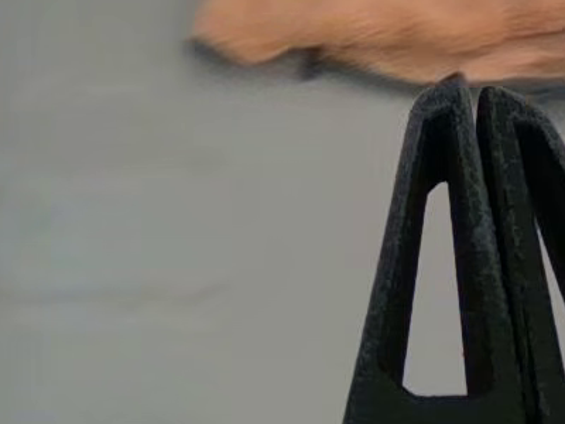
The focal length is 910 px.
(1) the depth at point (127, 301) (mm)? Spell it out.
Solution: two hundred ninety-four millimetres
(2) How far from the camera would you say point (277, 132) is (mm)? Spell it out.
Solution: three hundred twenty-three millimetres
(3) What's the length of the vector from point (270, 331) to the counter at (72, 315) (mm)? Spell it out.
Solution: sixty millimetres
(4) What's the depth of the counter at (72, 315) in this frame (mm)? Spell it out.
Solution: two hundred ninety millimetres
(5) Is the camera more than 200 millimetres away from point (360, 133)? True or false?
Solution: true
